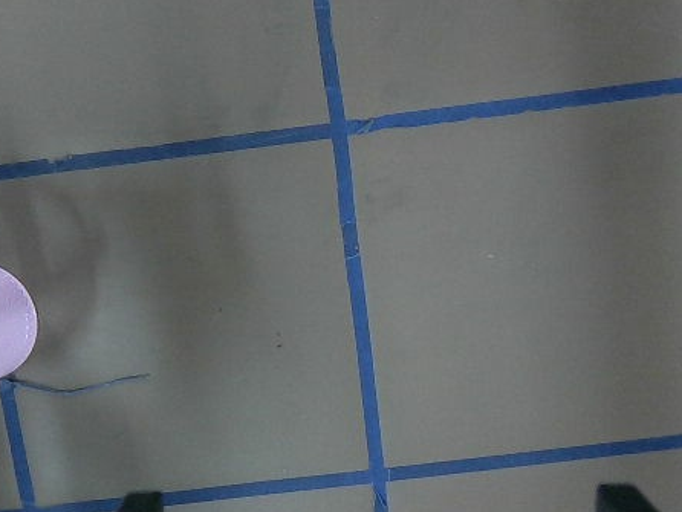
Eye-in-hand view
> Please report the distance between the lens and the spot at (x=670, y=488). Give it in cm. Roughly is fine.
The spot at (x=670, y=488) lies at roughly 50cm from the camera.
> What depth would a depth sensor at the camera report for the spot at (x=314, y=55), in cm? Roughly is fine.
Along the camera's viewing axis, the spot at (x=314, y=55) is 45cm out.
> Need depth of the spot at (x=600, y=298) from the camera. Give it in cm. Roughly is fine.
The spot at (x=600, y=298) appears at a camera distance of 48cm.
